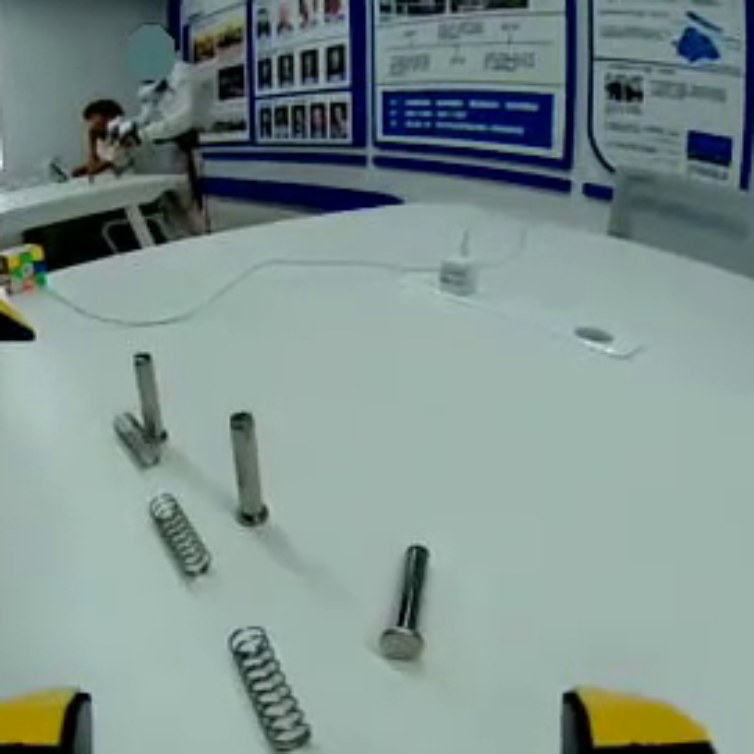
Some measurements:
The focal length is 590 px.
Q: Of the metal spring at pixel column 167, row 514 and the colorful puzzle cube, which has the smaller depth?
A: the metal spring
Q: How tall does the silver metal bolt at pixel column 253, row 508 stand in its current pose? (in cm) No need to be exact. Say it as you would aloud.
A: five centimetres
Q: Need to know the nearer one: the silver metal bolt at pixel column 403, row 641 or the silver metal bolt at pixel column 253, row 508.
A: the silver metal bolt at pixel column 403, row 641
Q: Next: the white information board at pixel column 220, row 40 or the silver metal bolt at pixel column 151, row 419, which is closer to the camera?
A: the silver metal bolt
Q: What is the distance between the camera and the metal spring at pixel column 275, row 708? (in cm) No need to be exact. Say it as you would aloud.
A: nineteen centimetres
